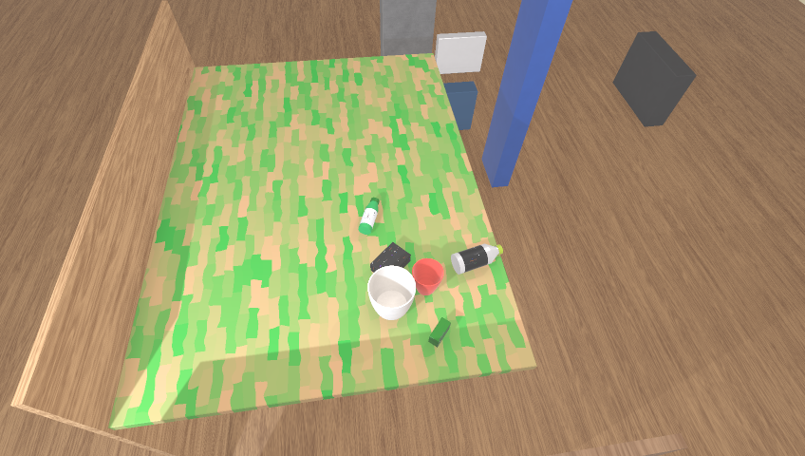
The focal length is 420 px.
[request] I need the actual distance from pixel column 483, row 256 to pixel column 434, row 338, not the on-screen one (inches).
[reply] 11.6 in
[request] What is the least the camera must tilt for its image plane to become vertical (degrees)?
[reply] 54°
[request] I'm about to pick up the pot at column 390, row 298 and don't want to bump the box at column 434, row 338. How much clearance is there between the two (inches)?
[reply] 3.4 in
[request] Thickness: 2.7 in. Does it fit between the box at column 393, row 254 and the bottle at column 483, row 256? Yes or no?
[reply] yes
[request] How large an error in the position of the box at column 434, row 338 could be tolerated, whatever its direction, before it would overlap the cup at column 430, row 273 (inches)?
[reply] 3.1 in
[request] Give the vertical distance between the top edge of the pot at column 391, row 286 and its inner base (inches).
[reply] 4.3 in
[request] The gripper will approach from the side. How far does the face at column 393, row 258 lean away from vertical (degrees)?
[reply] 90°
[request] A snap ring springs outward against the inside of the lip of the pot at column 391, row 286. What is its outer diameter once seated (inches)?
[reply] 4.8 in
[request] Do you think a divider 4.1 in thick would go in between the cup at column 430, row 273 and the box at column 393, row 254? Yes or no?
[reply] no
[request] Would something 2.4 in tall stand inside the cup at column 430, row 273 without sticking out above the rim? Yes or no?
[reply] yes
